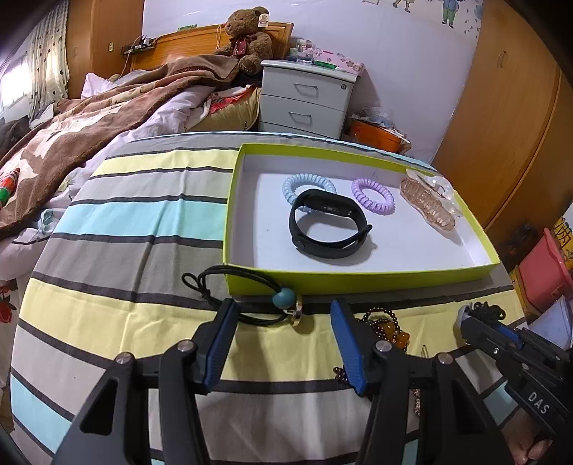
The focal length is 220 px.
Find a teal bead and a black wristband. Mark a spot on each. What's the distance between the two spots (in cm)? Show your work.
Teal bead: pixel (283, 299), depth ≈ 11.8 cm
Black wristband: pixel (321, 200), depth ≈ 17.3 cm
Difference in the image plane ≈ 7.2 cm
Depth difference = 17.3 - 11.8 = 5.5 cm
Straight-line distance = sqrt(difference in the image plane^2 + depth difference^2) = sqrt(7.2^2 + 5.5^2) = 9.1 cm
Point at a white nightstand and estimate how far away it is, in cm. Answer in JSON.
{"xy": [303, 99], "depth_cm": 77.5}
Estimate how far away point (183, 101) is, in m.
0.53
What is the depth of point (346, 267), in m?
0.16
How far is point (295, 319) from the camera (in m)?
0.12
